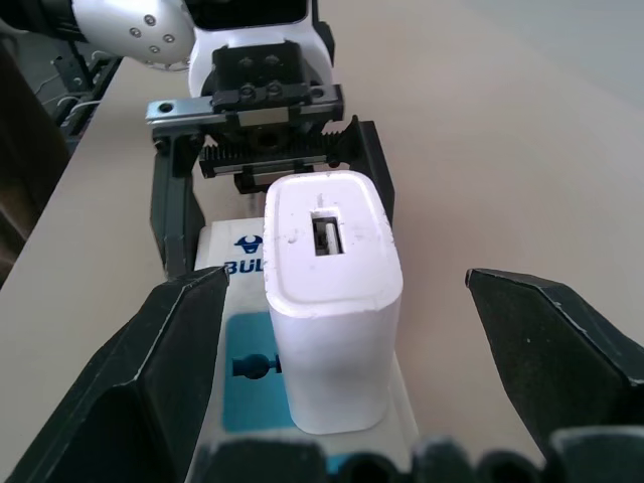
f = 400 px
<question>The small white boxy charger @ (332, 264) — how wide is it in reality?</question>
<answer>My estimate is 0.025 meters.</answer>
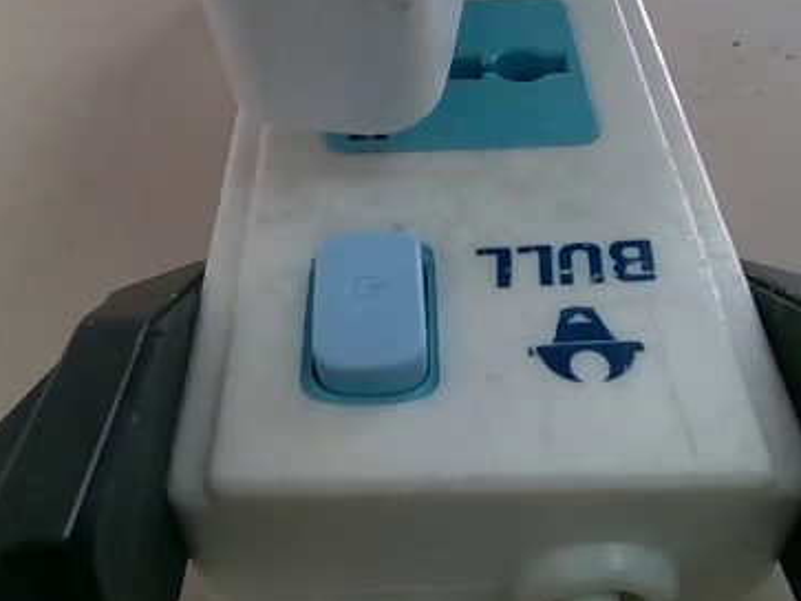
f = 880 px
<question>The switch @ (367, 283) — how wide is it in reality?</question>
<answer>My estimate is 0.011 meters.</answer>
